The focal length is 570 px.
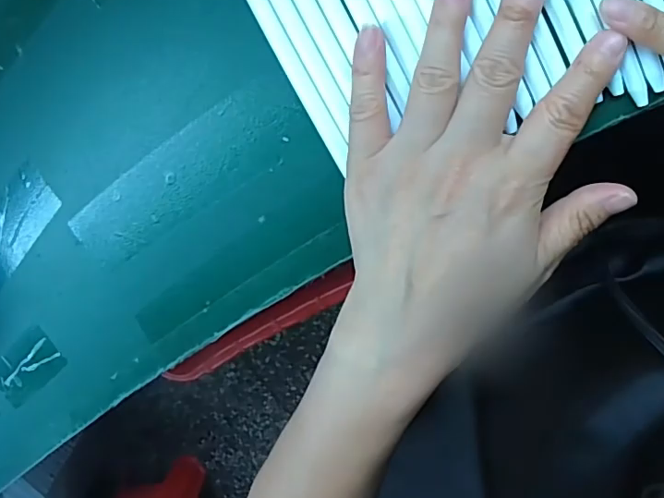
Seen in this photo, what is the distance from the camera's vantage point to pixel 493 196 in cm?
22.6

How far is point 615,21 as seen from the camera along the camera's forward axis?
0.20 meters

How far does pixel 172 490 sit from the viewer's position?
161.8 centimetres

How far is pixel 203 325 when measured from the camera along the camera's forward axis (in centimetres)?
33.6

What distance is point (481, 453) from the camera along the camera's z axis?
8.08 inches

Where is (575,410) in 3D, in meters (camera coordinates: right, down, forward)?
(0.092, 0.062, 0.198)

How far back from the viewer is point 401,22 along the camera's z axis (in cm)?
23.9

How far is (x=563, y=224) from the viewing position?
23.6 centimetres

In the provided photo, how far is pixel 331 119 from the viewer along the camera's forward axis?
0.869 ft

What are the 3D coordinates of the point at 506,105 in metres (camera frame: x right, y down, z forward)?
(0.069, -0.061, 0.225)

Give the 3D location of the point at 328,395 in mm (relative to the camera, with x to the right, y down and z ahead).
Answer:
(-3, 69, 267)

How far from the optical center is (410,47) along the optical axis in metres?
0.24
